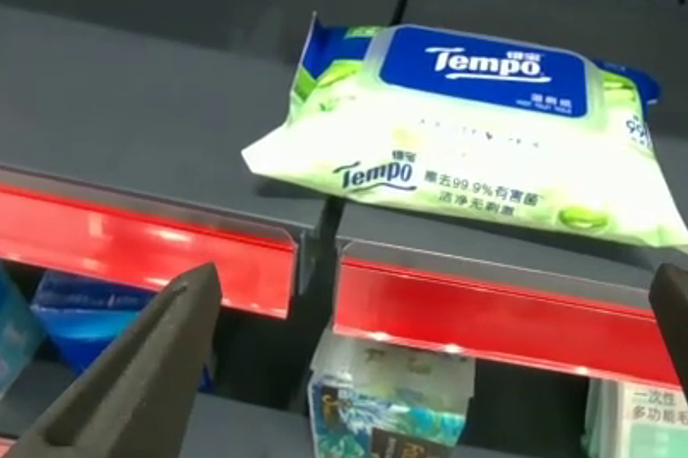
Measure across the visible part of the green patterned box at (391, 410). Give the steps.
Physical size ≈ 13.1 cm
Edges: (309, 390), (462, 428)
Size in the image = √((462 − 309)² + (428 − 390)²) = 158 px
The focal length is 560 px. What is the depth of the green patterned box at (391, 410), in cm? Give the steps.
Depth = focal length × physical size / size in the image = 560 × 13.1 / 158 = 46.4 cm
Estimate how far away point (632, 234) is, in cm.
24.9
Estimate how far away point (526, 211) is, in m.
0.254
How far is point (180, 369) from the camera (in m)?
0.100
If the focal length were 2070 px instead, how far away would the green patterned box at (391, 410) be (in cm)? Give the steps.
Depth = focal length × physical size / size in the image = 2070 × 13.1 / 158 = 171.6 cm
